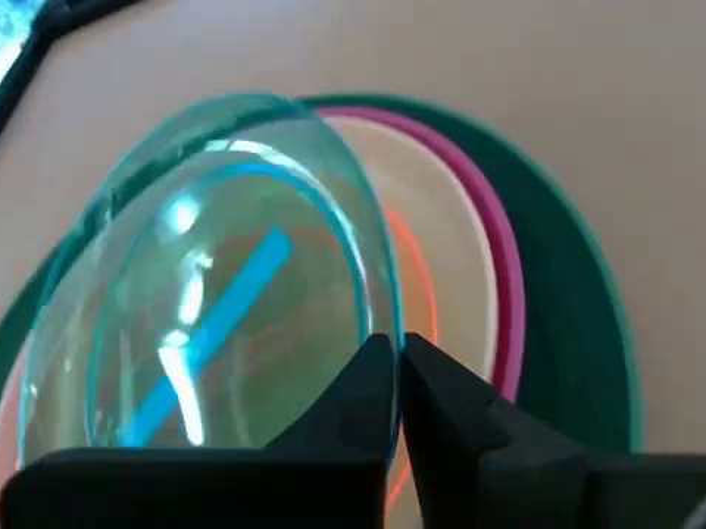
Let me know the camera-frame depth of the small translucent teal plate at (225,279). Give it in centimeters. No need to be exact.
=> 16 cm.
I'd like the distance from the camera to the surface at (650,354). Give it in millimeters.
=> 146 mm.
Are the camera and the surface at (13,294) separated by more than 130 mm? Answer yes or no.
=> Yes.
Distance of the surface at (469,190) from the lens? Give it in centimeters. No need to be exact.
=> 15 cm.
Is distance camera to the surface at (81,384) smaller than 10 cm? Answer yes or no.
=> No.
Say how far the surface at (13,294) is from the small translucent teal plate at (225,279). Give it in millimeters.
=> 211 mm.
